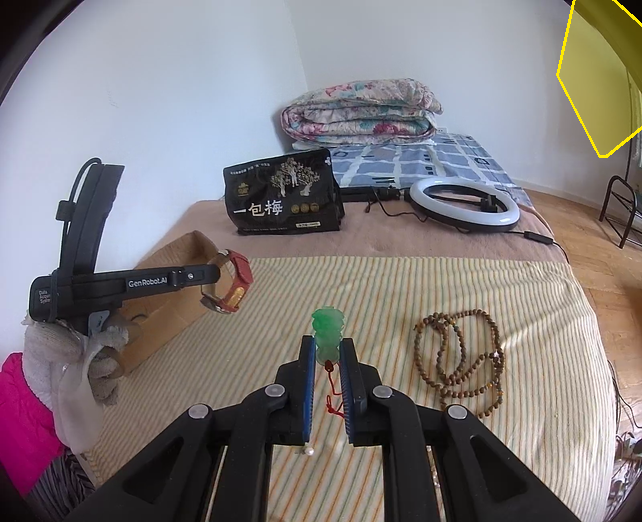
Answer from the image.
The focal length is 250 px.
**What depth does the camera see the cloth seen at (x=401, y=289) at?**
0.313 m

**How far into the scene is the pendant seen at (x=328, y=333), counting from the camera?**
0.115 m

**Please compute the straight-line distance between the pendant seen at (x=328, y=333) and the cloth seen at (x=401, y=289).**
0.223 m

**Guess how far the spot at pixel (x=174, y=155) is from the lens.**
0.588 m

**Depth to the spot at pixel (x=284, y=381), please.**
0.084 m

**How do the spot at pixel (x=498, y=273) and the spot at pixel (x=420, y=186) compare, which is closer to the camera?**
the spot at pixel (x=498, y=273)

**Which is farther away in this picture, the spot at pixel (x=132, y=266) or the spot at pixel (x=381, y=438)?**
the spot at pixel (x=132, y=266)

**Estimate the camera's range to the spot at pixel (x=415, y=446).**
0.049 m

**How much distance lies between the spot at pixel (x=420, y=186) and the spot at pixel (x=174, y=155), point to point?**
0.699 m

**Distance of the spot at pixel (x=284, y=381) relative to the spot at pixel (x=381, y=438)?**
0.040 m

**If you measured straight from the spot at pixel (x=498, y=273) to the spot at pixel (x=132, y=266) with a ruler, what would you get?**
0.812 m

